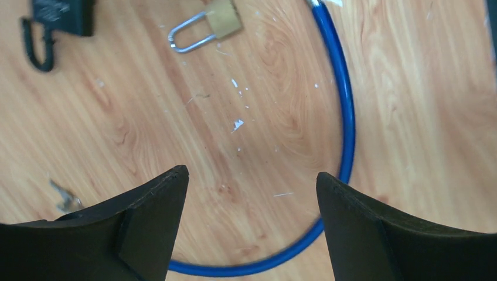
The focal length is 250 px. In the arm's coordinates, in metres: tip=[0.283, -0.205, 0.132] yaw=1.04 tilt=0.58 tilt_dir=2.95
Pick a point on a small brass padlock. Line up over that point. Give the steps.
Small brass padlock: pixel (220, 13)
Where the gripper would land: (278, 124)
Error right in the picture ≈ -0.056 m
Error up in the picture ≈ 0.103 m
Picture right, in the arm's axes = (cos(yaw), sin(yaw)) = (cos(1.04), sin(1.04)) = (0.506, 0.862)
Picture up, in the arm's axes = (-sin(yaw), cos(yaw)) = (-0.862, 0.506)
Move = error right * picture right + error up * picture up = -0.056 * (0.506, 0.862) + 0.103 * (-0.862, 0.506) = (-0.117, 0.004) m
Target = tip + move = (0.283, -0.205) + (-0.117, 0.004) = (0.166, -0.201) m
Distance to move = sqrt((-0.117)^2 + 0.004^2) = 0.117 m
Lined up already (within 0.02 m)? 0.117 >= 0.02, so no
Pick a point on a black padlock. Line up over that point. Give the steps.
Black padlock: pixel (64, 16)
Where the gripper would land: (278, 124)
Error right in the picture ≈ -0.199 m
Error up in the picture ≈ 0.099 m
Picture right, in the arm's axes = (cos(yaw), sin(yaw)) = (cos(1.04), sin(1.04)) = (0.506, 0.862)
Picture up, in the arm's axes = (-sin(yaw), cos(yaw)) = (-0.862, 0.506)
Move = error right * picture right + error up * picture up = -0.199 * (0.506, 0.862) + 0.099 * (-0.862, 0.506) = (-0.186, -0.121) m
Target = tip + move = (0.283, -0.205) + (-0.186, -0.121) = (0.097, -0.326) m
Distance to move = sqrt((-0.186)^2 + (-0.121)^2) = 0.222 m
Lined up already (within 0.02 m)? 0.222 >= 0.02, so no
